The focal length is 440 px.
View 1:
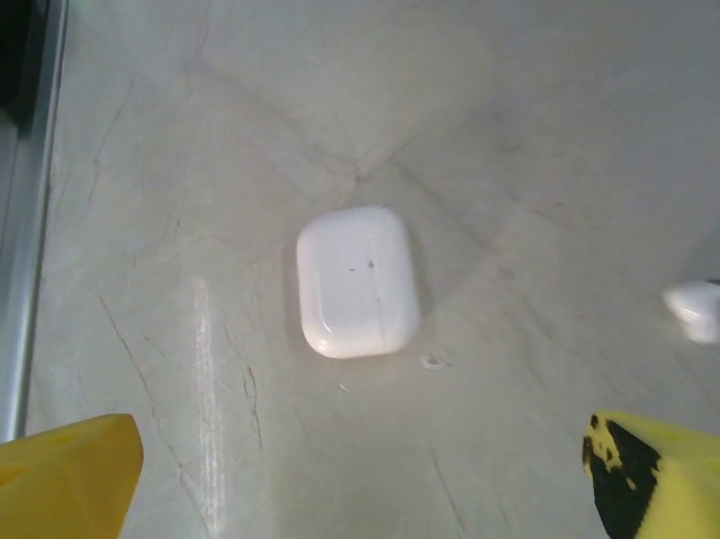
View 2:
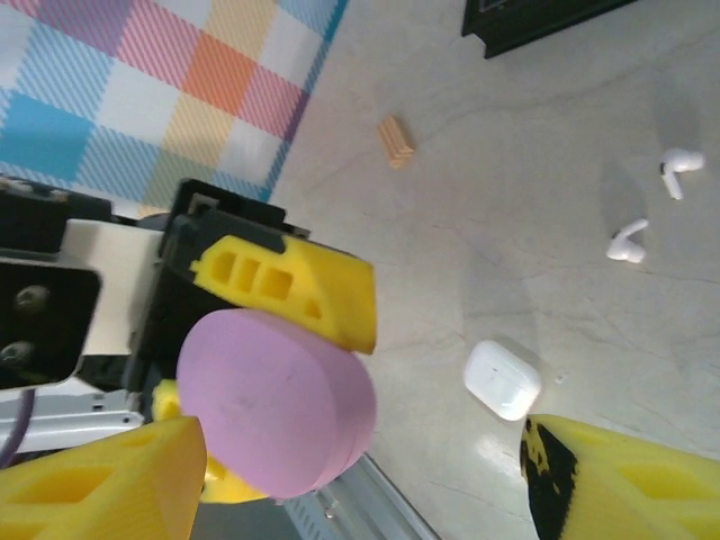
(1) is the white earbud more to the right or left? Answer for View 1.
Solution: right
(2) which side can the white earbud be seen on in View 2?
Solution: right
